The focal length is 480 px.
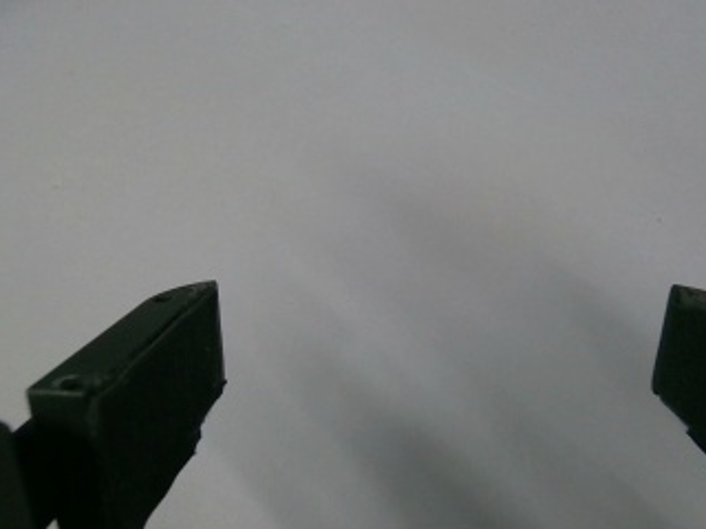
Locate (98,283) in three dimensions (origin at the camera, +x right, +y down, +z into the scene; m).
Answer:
(-0.088, 0.007, 0.174)

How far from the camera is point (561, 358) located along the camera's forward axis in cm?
13.6

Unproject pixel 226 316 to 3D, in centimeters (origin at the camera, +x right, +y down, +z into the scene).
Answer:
(-4.1, 1.7, 16.0)

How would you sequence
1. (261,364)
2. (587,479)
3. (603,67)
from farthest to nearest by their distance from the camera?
(603,67)
(261,364)
(587,479)

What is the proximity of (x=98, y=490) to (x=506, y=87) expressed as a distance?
19.5 centimetres

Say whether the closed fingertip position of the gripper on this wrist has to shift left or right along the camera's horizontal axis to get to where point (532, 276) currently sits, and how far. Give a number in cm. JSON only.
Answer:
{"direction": "right", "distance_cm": 4.1}

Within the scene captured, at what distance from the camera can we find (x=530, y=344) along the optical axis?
140mm

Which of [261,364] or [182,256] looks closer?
[261,364]

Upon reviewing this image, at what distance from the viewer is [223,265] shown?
0.559 ft

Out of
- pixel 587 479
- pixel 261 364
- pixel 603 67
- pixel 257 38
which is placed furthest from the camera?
pixel 257 38

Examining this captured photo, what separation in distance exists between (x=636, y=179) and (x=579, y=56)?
0.231ft

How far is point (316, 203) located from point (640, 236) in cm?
11.3

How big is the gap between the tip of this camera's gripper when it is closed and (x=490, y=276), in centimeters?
5.0

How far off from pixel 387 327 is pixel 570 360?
0.181 ft

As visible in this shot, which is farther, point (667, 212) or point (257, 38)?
point (257, 38)

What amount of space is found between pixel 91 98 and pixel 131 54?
0.106ft

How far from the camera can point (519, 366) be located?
0.14 meters

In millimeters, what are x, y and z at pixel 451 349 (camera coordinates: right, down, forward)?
(30, 26, 143)

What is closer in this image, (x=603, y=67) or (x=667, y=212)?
(x=667, y=212)

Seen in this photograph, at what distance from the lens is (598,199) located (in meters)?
0.16

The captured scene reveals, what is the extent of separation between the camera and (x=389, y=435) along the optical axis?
133 mm

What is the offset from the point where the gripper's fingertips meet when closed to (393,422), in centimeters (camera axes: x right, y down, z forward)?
(-0.6, 3.8, 2.3)

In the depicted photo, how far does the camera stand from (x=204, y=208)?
185mm

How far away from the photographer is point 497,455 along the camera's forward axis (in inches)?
4.96

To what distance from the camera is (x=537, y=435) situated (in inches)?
4.99

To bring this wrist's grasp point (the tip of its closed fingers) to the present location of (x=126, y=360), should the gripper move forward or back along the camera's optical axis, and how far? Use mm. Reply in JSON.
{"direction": "back", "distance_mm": 45}
